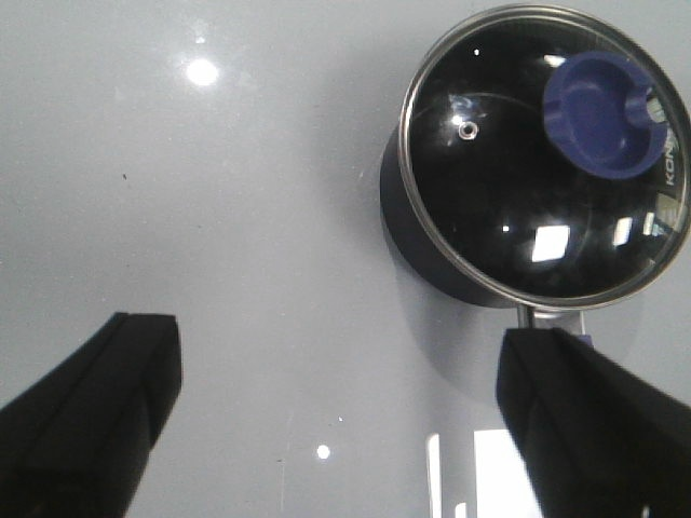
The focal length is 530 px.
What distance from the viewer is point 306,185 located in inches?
14.21

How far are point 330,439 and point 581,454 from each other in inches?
10.88

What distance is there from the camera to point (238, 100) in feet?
1.201

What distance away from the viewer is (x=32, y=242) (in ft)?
1.082

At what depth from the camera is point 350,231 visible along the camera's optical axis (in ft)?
1.176

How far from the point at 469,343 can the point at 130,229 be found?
9.19 inches

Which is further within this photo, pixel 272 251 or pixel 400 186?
pixel 272 251

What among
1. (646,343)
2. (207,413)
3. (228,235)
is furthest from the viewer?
(646,343)

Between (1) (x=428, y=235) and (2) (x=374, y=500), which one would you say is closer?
(1) (x=428, y=235)

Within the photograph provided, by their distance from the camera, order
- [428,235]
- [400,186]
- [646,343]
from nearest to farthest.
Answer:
1. [428,235]
2. [400,186]
3. [646,343]

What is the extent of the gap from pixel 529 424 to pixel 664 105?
0.282 metres

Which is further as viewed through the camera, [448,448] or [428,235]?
[448,448]

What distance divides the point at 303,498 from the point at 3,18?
366 mm

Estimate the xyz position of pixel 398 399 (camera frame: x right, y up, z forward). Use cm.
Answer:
(3.4, -10.6, 34.1)

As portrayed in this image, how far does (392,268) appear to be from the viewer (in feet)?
1.173

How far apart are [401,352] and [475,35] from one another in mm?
199

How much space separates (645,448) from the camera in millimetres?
73

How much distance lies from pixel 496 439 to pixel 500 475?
0.021 meters

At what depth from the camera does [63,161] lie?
1.121ft

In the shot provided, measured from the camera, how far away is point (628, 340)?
0.370 meters

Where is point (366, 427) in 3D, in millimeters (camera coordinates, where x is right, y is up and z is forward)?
(13, -122, 335)

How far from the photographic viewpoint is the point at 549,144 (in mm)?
275

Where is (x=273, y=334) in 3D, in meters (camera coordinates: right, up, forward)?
(-0.047, -0.063, 0.339)
